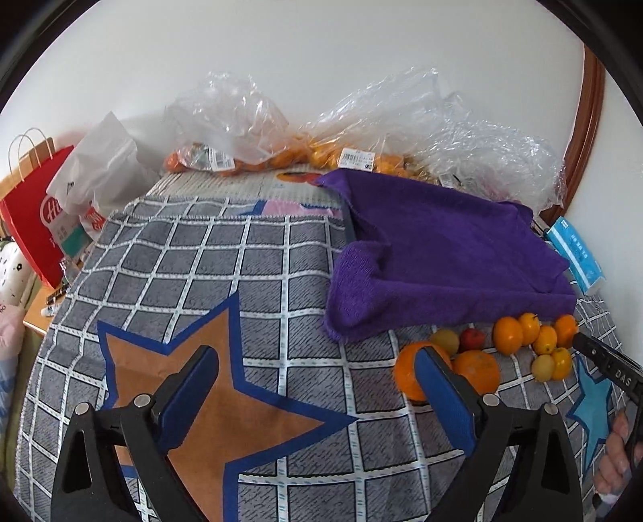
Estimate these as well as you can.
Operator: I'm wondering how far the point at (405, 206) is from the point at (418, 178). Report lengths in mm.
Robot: They're about 82mm apart.
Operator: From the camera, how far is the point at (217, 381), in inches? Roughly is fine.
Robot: Estimated at 5in.
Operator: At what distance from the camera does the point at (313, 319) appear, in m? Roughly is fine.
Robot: 0.18m or so.
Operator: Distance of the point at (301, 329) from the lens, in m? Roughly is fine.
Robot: Roughly 0.17m from the viewpoint.
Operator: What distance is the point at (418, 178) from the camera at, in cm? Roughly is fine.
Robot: 35cm, roughly.
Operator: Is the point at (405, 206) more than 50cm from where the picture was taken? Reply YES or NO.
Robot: NO
